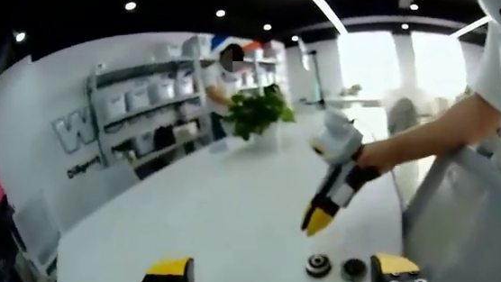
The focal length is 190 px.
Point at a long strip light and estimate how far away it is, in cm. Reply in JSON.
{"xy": [327, 11], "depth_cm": 262.7}
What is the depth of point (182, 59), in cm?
192.9
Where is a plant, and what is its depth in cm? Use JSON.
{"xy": [252, 113], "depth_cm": 86.2}
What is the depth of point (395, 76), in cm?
382.9
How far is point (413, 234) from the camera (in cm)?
30.2
